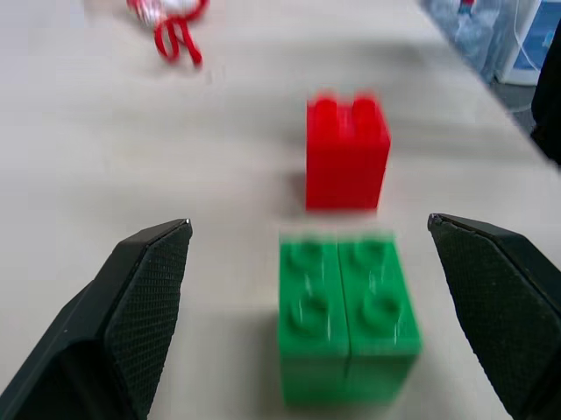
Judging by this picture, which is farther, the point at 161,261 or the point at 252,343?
the point at 252,343

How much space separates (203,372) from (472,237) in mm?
85

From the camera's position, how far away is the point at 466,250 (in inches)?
3.30

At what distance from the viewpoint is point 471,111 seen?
20.8 cm

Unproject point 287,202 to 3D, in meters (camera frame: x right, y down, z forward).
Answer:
(0.004, -0.004, 0.158)

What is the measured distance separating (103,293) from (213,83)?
0.205 m

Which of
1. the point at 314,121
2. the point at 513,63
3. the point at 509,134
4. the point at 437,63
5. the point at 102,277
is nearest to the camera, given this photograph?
the point at 102,277

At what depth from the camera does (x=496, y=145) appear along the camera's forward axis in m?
0.183

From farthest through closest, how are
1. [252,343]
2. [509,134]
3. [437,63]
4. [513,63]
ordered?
1. [513,63]
2. [437,63]
3. [509,134]
4. [252,343]

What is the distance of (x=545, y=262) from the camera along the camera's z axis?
0.218 ft

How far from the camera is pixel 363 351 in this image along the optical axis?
0.077 meters

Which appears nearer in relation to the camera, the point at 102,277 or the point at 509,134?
the point at 102,277

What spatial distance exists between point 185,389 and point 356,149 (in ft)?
0.332

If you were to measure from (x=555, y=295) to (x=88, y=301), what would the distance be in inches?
3.25

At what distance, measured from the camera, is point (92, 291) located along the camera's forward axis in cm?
6.3

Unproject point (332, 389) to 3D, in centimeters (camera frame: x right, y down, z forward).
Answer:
(1.4, 4.8, 9.2)

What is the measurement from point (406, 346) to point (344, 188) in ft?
0.269

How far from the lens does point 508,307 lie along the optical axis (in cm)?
6.8

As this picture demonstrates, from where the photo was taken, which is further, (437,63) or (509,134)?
(437,63)

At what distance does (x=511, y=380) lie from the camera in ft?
0.219

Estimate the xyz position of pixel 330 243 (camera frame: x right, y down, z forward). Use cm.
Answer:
(1.4, 0.9, 9.6)

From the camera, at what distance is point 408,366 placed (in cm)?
8.1

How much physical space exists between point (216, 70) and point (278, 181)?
130 millimetres
